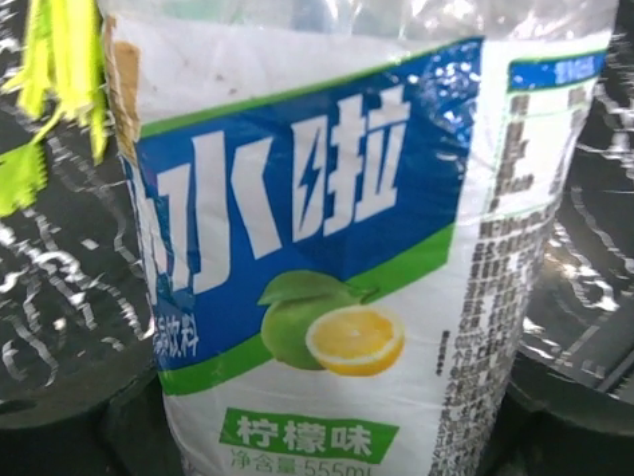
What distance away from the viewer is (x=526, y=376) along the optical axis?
91 mm

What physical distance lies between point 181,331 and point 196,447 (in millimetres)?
23

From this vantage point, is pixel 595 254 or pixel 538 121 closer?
pixel 538 121

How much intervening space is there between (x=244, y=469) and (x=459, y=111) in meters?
0.062

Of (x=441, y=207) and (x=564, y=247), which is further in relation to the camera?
(x=564, y=247)

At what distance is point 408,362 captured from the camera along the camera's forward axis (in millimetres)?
67

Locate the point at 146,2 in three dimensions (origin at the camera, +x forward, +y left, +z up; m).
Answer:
(0.058, 0.019, 0.026)

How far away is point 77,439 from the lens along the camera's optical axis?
0.219 ft

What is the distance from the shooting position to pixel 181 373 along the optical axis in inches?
2.96

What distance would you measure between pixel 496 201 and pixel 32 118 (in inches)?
16.58

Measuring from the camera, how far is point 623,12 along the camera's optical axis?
441 millimetres

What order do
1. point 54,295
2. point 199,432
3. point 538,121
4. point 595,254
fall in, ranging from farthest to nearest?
point 595,254
point 54,295
point 199,432
point 538,121

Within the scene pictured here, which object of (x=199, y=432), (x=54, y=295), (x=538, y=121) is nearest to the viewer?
(x=538, y=121)

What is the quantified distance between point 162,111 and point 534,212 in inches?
1.74

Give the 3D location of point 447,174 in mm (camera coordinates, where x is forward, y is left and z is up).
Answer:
(55, -14, 7)

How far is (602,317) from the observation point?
1.282 feet

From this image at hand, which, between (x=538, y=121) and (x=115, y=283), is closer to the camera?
(x=538, y=121)

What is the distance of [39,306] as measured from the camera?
373mm

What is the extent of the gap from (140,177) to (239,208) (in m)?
0.014

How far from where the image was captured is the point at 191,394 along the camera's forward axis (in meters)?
0.076

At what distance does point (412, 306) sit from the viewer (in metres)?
0.063

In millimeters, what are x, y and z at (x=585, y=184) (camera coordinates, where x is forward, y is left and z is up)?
(410, -214, 43)
